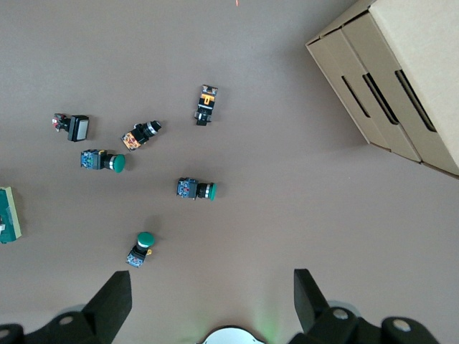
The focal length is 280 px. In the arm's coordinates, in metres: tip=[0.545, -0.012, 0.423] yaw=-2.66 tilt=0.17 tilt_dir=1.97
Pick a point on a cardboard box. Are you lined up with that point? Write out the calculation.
Cardboard box: pixel (388, 59)
Where the gripper would land: (226, 144)
Gap right in the picture ≈ 0.188 m
Gap up in the picture ≈ 0.139 m
Picture right, in the arm's axes = (cos(yaw), sin(yaw)) = (cos(-2.66), sin(-2.66)) = (-0.886, -0.463)
Picture up, in the arm's axes = (-sin(yaw), cos(yaw)) = (0.463, -0.886)
Move = gap right · picture right + gap up · picture up = 0.188 · (-0.886, -0.463) + 0.139 · (0.463, -0.886) = (-0.102, -0.210) m
New position = tip + move = (0.545, -0.012) + (-0.102, -0.210) = (0.443, -0.222) m
Length of the move = √((-0.102)² + (-0.210)²) = 0.233 m
Lined up (within 0.02 m)? 0.233 ≥ 0.02, so no
